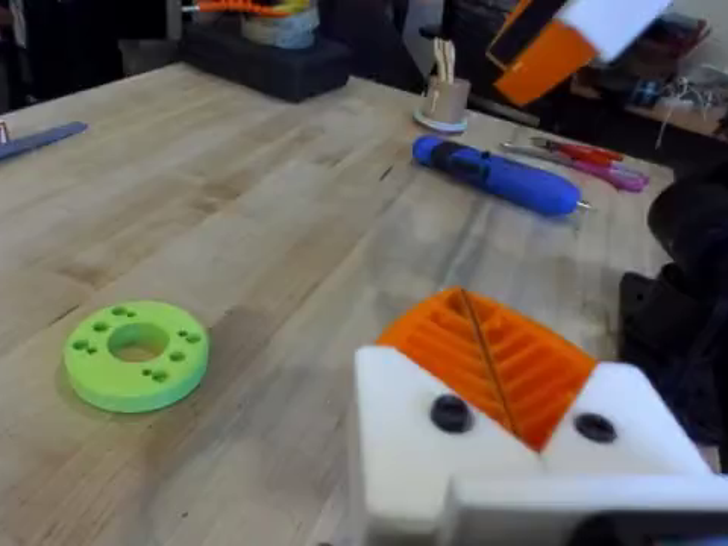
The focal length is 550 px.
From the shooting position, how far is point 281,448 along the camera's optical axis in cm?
32.9

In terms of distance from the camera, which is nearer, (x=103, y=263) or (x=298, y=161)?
(x=103, y=263)

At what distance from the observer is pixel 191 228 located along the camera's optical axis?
50.2 cm

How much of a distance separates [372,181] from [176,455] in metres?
0.419

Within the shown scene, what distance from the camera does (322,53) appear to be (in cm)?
84.0

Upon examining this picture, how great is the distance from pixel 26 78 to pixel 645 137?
2.606m

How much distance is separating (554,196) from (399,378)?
1.859 feet

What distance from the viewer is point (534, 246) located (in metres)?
0.595

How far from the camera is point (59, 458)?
0.294 m

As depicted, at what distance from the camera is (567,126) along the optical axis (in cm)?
180.8

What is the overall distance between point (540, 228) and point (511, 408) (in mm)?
539

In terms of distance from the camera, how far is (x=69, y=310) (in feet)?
1.267

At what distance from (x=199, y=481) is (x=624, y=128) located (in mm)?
1790

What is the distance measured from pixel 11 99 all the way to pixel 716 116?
9.297 ft

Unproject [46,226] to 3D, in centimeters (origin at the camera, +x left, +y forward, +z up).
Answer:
(27.5, 46.2, 4.0)

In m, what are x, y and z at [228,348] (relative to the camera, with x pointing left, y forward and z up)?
(0.097, 0.388, -0.054)

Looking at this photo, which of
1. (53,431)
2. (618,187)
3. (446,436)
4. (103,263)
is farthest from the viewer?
(618,187)

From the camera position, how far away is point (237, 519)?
28.8 cm

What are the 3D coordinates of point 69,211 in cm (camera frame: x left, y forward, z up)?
(26.8, 48.7, 5.6)

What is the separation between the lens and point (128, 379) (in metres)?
0.323

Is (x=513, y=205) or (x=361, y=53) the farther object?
(x=361, y=53)

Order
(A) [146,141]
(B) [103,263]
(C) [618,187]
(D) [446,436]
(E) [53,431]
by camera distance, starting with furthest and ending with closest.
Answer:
(C) [618,187]
(A) [146,141]
(B) [103,263]
(E) [53,431]
(D) [446,436]

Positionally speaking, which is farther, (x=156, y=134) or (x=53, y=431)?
(x=156, y=134)
